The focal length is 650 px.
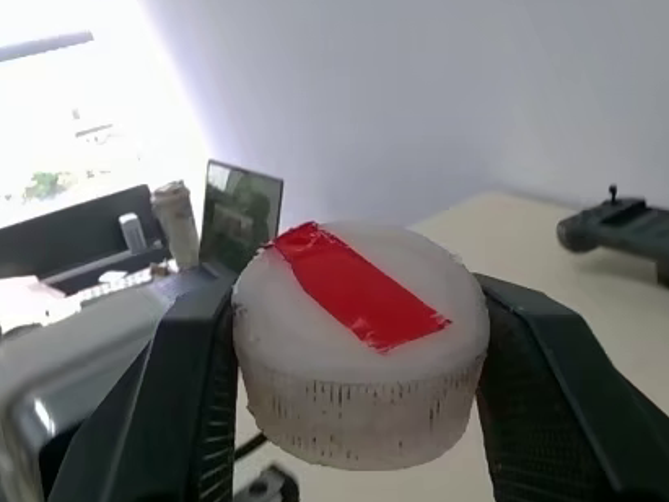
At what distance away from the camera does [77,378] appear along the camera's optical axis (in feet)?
0.46

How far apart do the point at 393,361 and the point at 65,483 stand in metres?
0.04

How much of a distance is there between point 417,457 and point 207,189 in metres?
1.19

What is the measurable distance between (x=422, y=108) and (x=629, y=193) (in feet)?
1.16

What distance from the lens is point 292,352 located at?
0.08 m

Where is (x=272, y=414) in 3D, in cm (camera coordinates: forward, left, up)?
(8.6, 0.8, -2.2)

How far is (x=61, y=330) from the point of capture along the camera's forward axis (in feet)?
0.49

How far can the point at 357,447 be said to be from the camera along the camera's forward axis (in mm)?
84

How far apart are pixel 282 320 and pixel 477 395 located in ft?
0.11

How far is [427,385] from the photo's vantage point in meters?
0.08

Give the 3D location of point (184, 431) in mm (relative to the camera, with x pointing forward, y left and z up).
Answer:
(63, 15, -18)

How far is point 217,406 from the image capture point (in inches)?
2.94

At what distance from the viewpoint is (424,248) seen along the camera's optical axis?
0.09 metres

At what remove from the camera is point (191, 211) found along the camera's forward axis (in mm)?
1198

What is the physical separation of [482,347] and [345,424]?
0.02 m

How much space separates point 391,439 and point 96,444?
3.7 centimetres

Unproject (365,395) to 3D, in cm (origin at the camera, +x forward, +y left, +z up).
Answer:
(7.8, -0.4, -1.7)

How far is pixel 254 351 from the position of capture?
85mm

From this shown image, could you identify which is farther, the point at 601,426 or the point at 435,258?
the point at 435,258
